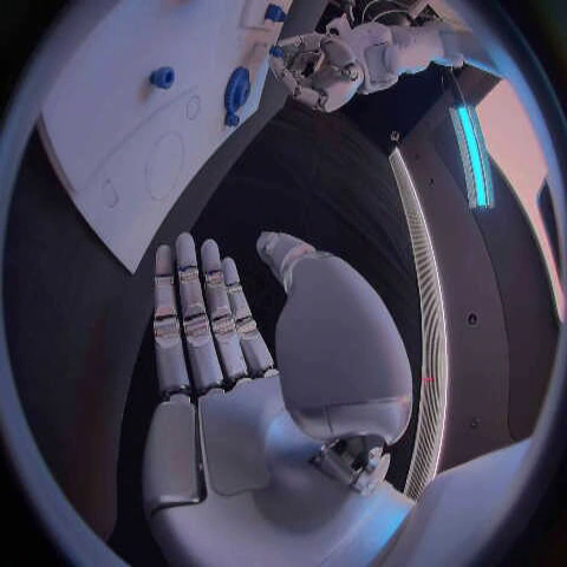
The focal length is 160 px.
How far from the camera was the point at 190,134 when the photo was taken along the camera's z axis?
141 millimetres

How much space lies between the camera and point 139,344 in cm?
18.9

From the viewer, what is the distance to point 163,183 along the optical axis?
0.451ft

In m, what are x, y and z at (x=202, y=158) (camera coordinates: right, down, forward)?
(-0.116, -0.150, 0.195)

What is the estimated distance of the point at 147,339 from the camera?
20.0cm

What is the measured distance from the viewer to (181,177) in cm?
16.7

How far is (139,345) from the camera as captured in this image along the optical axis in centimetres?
18.9

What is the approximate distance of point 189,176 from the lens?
7.23 inches

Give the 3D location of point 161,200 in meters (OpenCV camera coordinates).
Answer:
(-0.138, -0.077, 0.145)

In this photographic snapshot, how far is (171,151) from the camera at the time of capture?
126 mm

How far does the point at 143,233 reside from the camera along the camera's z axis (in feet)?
0.440

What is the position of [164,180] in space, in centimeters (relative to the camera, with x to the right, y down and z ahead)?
(-12.9, -9.3, 13.7)
